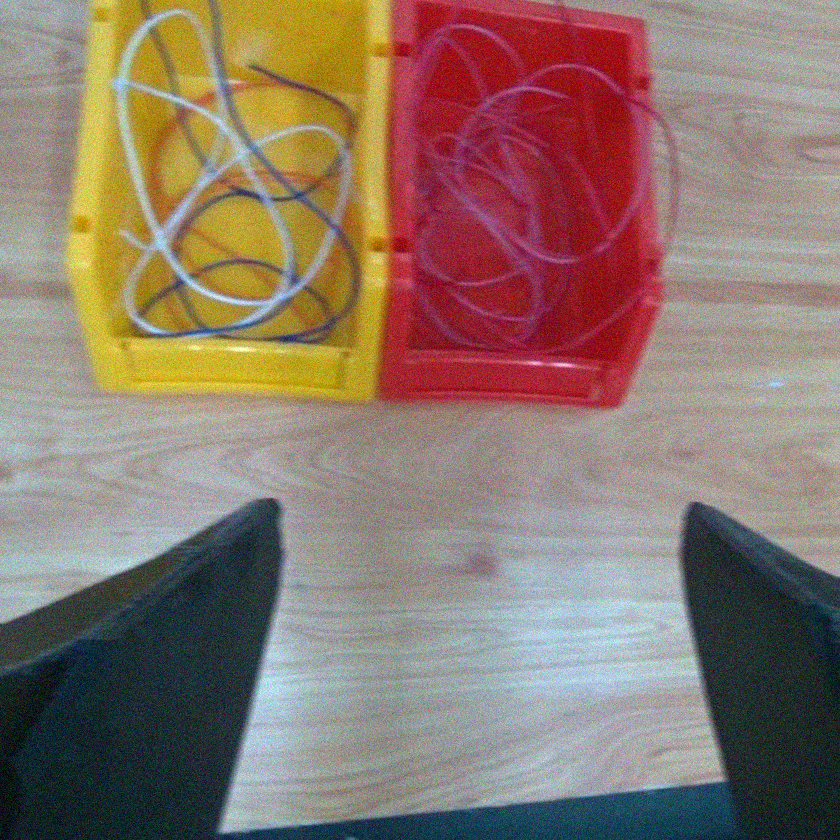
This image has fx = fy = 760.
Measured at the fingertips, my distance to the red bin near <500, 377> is 21.3 centimeters.
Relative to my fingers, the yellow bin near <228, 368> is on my left.
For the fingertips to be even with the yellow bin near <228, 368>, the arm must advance 14.7 centimeters.
